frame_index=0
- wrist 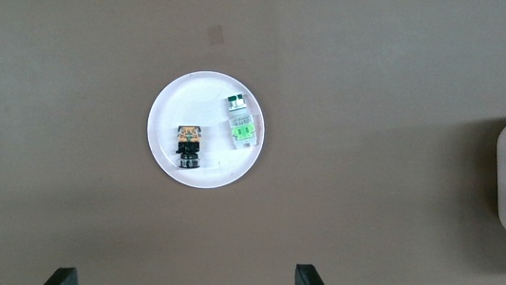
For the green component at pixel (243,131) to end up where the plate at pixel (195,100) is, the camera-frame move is 0.076m to the left, 0.051m up and 0.027m forward.
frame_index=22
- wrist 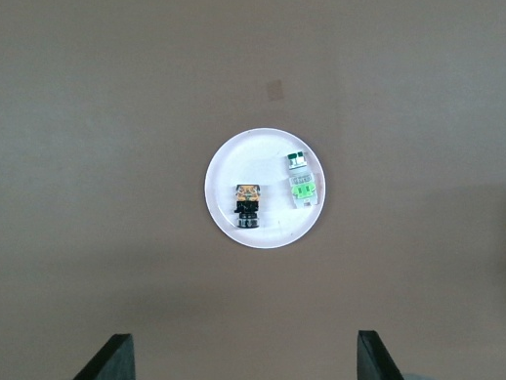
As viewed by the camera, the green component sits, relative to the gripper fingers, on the right.
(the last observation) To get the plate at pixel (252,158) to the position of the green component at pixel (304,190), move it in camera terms 0.078m to the right, 0.051m down and 0.026m back.
